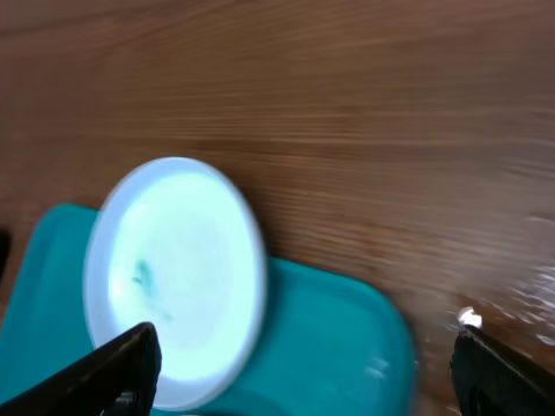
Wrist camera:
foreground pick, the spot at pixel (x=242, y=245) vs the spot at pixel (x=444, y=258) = spot at pixel (x=444, y=258)
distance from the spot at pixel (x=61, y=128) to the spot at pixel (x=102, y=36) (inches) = 5.0
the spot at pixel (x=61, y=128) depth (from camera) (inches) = 18.9
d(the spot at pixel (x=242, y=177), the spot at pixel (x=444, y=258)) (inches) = 6.8
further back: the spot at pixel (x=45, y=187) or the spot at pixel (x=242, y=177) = spot at pixel (x=45, y=187)
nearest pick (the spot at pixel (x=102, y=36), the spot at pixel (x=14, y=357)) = spot at pixel (x=14, y=357)
